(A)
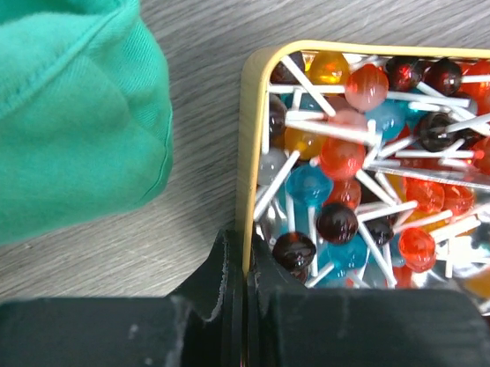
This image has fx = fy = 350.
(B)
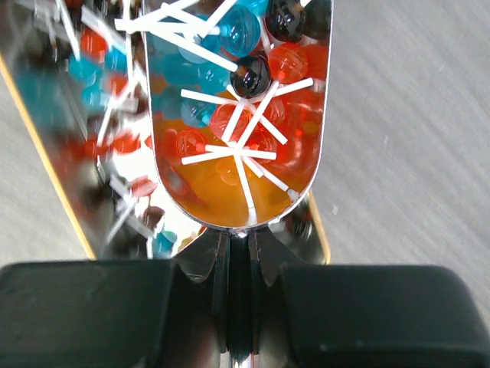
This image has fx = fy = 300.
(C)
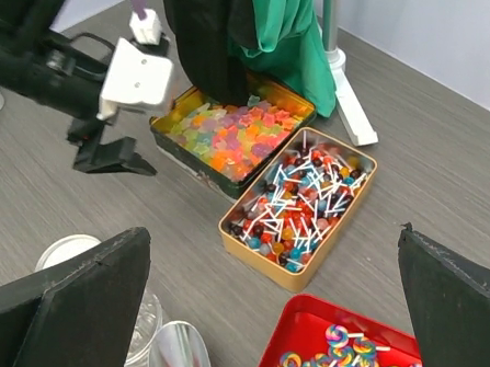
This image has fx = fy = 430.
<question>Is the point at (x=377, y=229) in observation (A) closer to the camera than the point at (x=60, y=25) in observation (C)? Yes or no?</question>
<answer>Yes</answer>
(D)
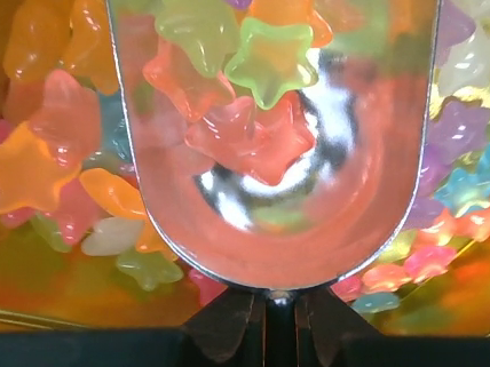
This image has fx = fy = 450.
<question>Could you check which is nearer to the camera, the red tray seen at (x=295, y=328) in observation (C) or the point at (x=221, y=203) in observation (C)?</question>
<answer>The red tray seen at (x=295, y=328) in observation (C)</answer>
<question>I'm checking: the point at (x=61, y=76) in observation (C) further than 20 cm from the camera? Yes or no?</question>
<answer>Yes</answer>
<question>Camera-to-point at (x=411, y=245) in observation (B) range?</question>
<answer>Roughly 23.7 cm</answer>
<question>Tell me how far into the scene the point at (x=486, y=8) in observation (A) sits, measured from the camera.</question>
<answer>Roughly 13.7 cm</answer>
